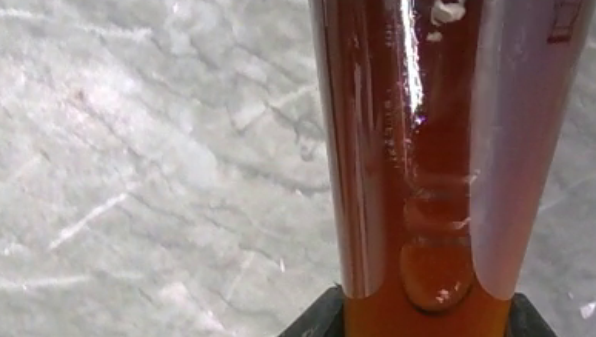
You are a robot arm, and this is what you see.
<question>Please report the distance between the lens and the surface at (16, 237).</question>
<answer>0.232 meters</answer>
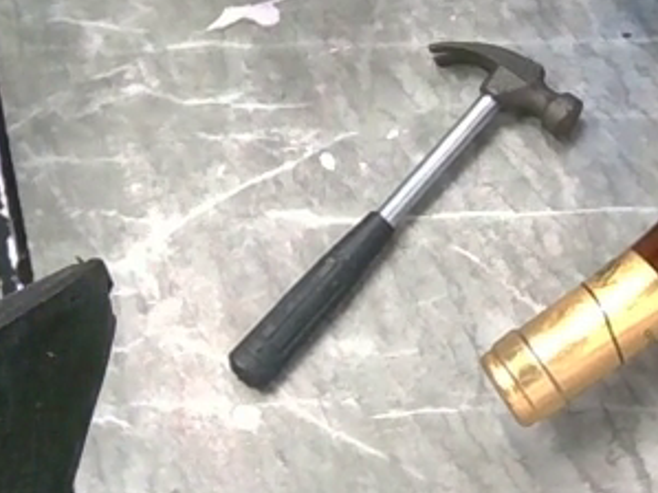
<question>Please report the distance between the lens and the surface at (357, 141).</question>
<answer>0.397 meters</answer>
